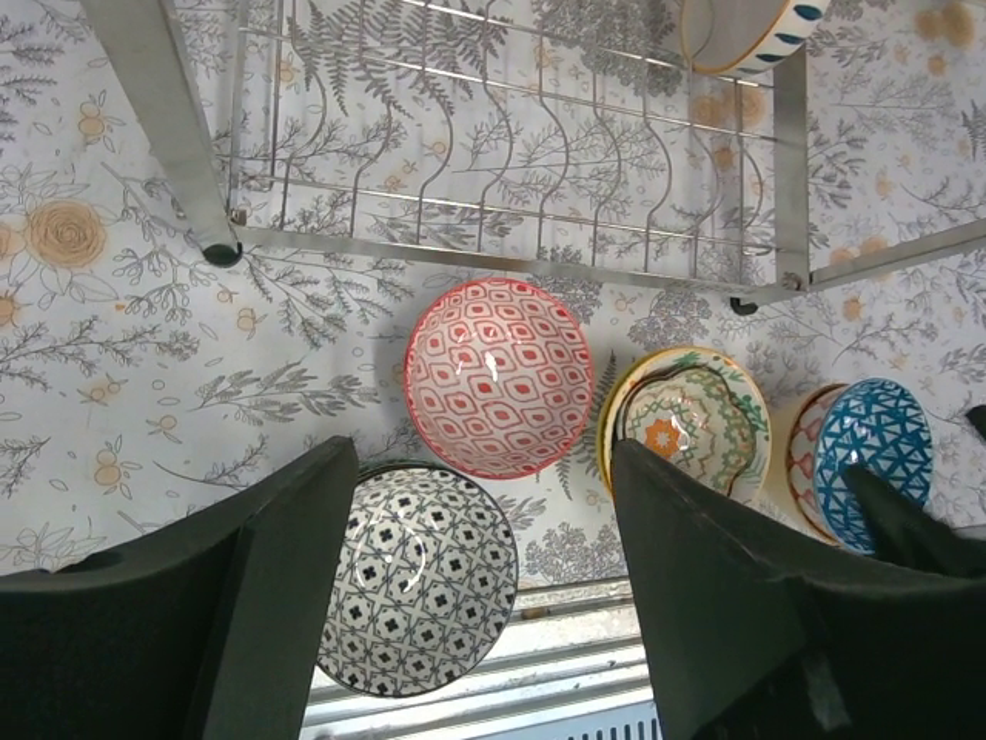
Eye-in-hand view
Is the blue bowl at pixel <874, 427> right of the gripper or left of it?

right

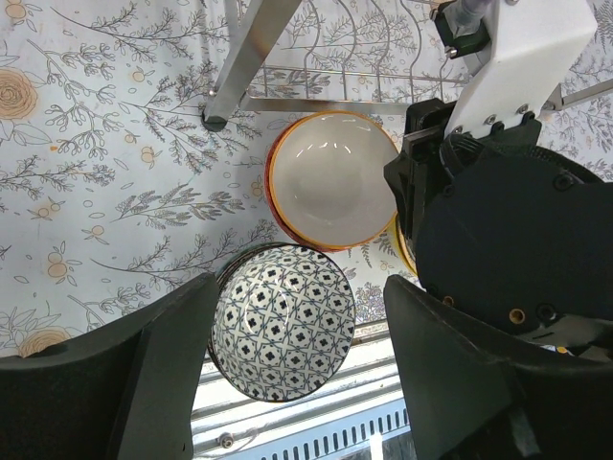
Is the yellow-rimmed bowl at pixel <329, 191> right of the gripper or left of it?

right

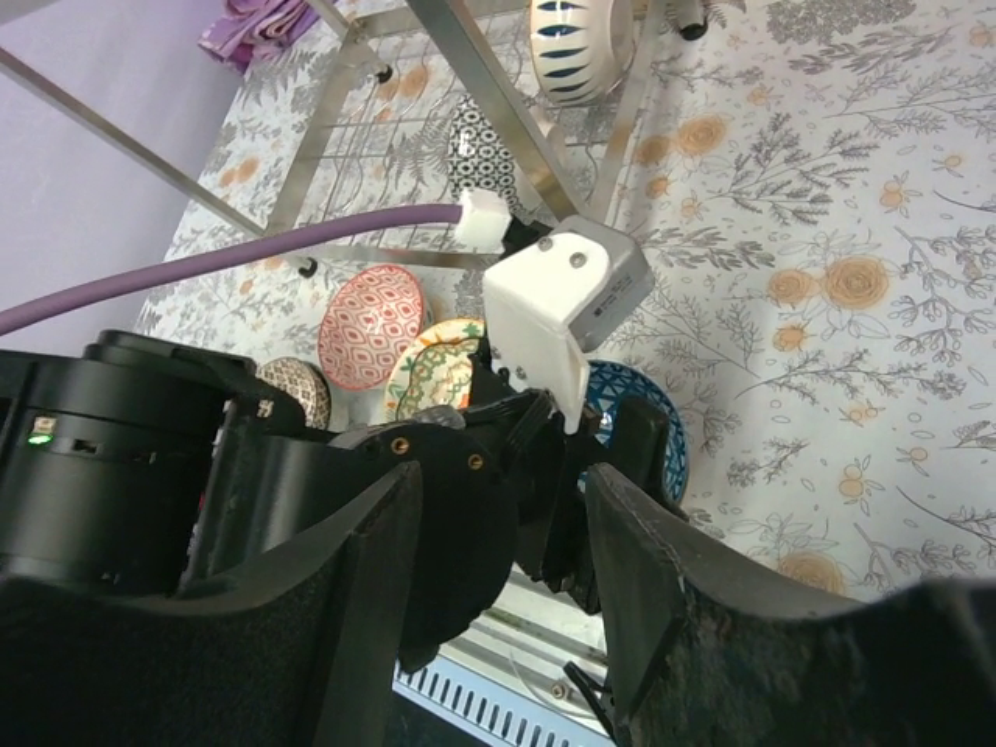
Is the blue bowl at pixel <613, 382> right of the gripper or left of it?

right

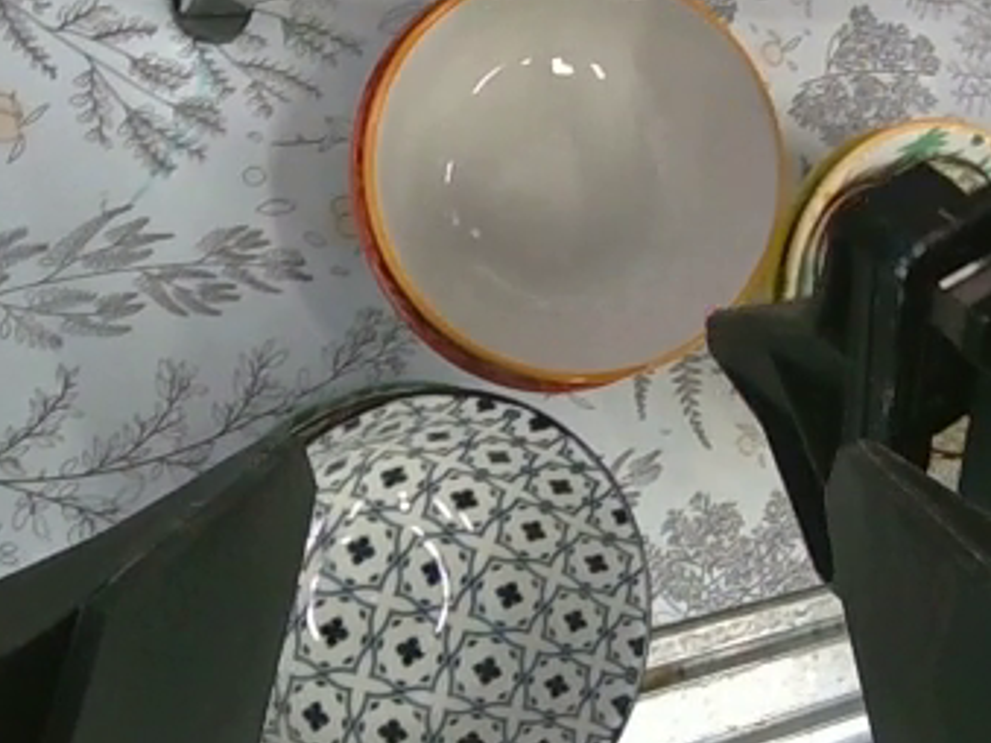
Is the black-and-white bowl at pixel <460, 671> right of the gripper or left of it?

left

